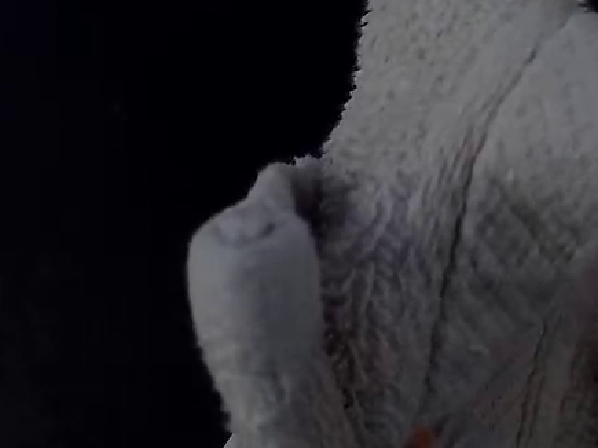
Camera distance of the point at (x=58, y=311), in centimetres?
28.0
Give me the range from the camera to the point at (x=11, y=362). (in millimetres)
291
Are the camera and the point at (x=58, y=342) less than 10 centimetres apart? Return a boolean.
False
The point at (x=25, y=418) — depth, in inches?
10.8
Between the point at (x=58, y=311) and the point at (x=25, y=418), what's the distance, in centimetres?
4.6
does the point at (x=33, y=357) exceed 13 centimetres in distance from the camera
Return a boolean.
True
